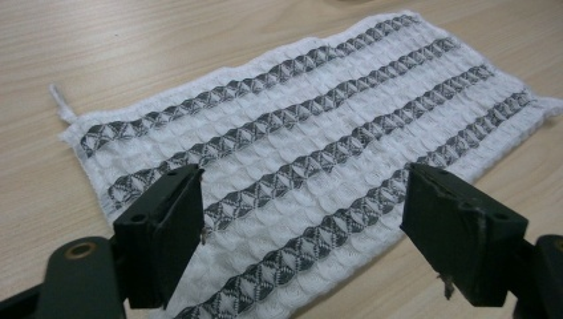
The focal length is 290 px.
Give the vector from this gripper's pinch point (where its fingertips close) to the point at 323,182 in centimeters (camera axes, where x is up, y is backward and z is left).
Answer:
(-0.5, -4.1, -1.3)

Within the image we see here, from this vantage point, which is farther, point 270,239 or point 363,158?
point 363,158

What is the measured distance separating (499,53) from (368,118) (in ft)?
0.508

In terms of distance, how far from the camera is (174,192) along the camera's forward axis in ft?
0.261

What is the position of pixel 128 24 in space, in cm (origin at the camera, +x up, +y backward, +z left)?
(9.7, -20.6, 11.1)

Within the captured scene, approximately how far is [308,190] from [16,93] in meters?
0.174

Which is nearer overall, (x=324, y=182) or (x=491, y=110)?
(x=324, y=182)

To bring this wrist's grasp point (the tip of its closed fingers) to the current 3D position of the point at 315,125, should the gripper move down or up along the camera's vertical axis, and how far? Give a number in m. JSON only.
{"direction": "up", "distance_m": 0.028}

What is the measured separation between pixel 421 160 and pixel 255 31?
0.150 m

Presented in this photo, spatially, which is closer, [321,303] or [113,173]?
[321,303]

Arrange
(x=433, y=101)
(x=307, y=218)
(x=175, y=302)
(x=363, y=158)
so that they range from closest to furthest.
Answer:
(x=175, y=302) → (x=307, y=218) → (x=363, y=158) → (x=433, y=101)

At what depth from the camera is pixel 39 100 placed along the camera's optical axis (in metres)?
0.162

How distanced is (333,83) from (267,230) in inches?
4.45

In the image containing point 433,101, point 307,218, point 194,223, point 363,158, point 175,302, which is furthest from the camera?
point 433,101

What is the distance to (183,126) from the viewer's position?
16.3 centimetres

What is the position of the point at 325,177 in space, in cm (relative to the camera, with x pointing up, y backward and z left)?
(-1.0, -15.7, -2.4)

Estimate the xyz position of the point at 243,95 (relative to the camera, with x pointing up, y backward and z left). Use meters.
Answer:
(0.041, -0.181, 0.024)

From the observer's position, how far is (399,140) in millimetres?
177

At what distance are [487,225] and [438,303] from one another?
0.086 meters

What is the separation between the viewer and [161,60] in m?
0.190

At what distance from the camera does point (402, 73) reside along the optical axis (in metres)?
0.211

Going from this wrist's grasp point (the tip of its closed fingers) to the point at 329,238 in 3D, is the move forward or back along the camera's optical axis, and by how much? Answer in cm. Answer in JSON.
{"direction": "forward", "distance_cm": 2.5}

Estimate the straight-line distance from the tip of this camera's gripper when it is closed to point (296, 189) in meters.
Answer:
0.038

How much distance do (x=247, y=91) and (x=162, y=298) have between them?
0.455ft

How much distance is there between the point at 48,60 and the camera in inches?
7.06

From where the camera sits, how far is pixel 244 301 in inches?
4.72

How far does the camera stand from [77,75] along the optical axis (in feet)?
0.575
